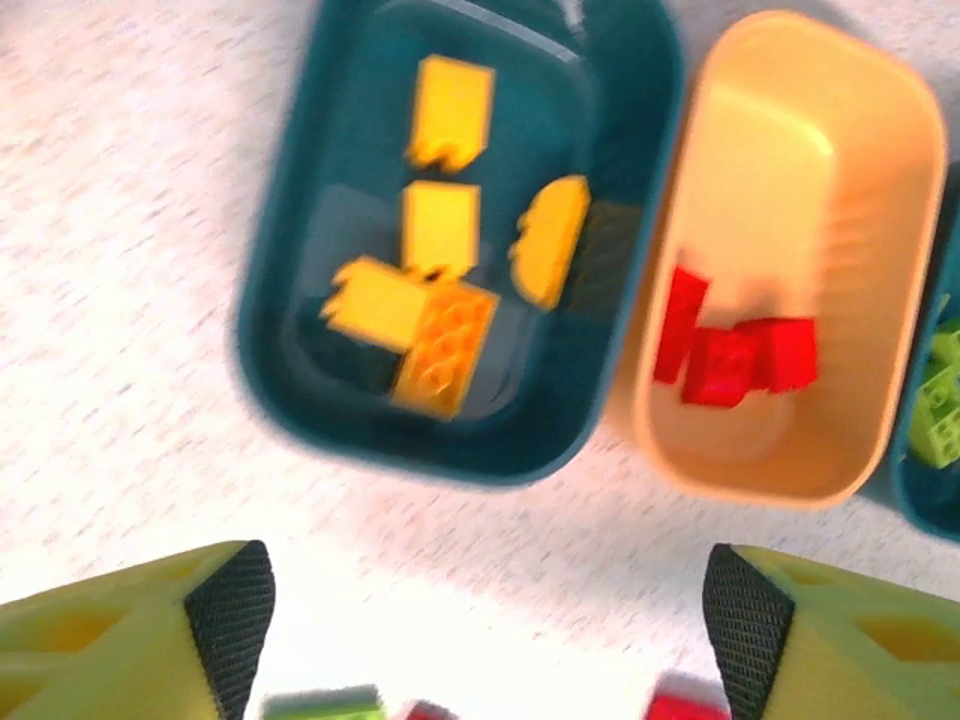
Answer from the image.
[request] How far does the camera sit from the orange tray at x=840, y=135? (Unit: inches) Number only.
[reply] 14.1
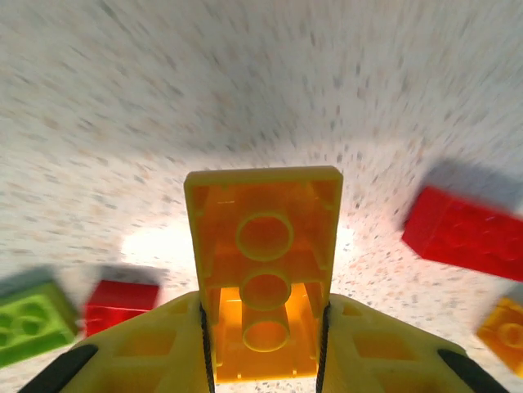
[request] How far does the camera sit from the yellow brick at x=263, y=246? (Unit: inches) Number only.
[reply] 2.9
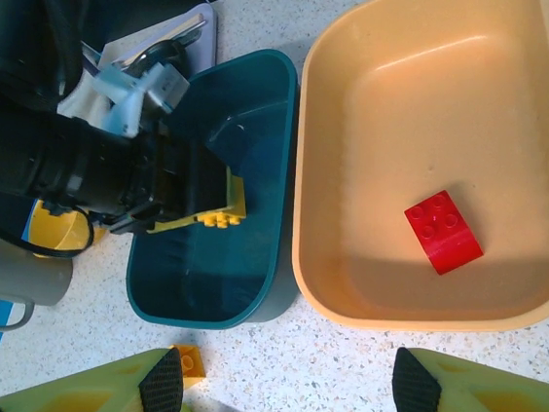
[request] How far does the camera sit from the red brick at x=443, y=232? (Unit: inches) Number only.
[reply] 9.9
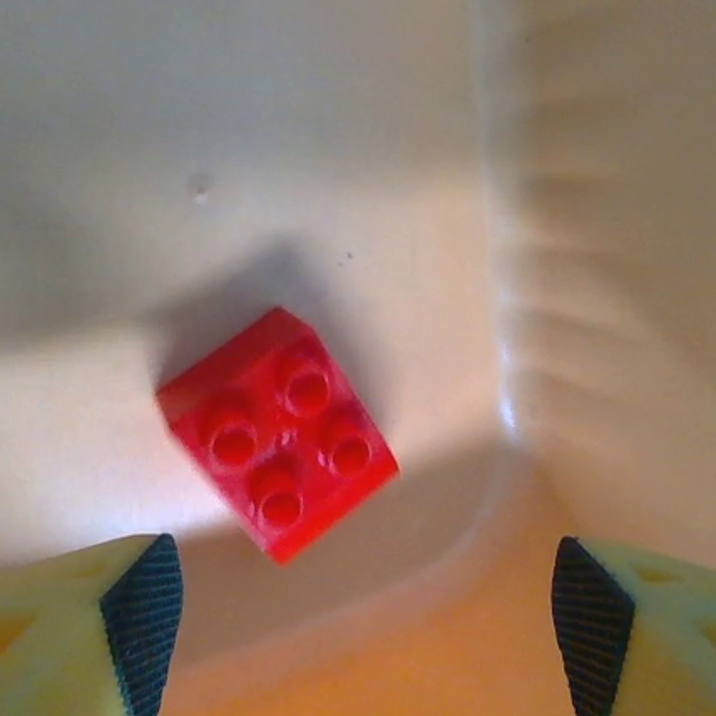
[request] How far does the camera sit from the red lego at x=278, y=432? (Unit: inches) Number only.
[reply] 4.8
